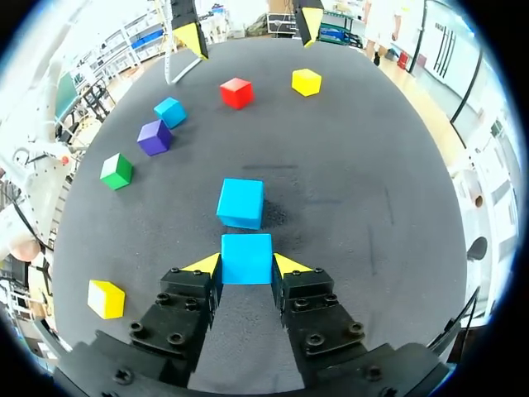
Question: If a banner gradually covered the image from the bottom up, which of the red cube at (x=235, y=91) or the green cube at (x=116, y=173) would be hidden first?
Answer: the green cube

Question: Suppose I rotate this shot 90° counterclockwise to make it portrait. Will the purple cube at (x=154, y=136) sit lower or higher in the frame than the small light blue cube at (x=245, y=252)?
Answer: lower

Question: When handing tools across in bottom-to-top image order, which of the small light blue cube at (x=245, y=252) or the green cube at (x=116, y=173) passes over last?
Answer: the green cube

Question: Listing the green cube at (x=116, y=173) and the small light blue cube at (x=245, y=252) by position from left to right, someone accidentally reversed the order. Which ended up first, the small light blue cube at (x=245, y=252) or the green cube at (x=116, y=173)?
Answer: the small light blue cube

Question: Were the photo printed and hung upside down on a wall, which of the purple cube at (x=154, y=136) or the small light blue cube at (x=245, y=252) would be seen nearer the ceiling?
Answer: the small light blue cube

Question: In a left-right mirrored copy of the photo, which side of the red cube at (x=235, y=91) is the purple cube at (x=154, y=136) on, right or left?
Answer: right

